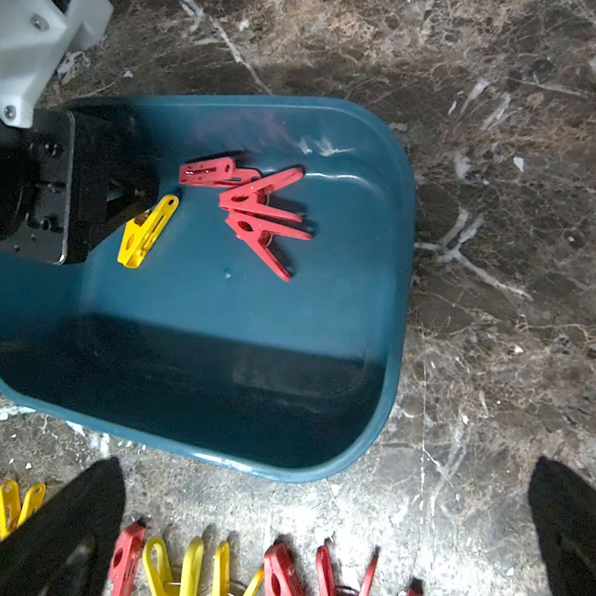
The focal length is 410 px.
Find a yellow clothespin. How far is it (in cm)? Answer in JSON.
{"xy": [144, 233], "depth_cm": 27.5}
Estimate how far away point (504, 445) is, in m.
0.216
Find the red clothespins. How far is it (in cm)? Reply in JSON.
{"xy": [259, 211], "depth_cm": 25.7}
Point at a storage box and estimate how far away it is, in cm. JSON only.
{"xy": [188, 323], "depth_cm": 27.2}
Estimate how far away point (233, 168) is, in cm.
26.1
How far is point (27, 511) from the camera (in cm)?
27.6
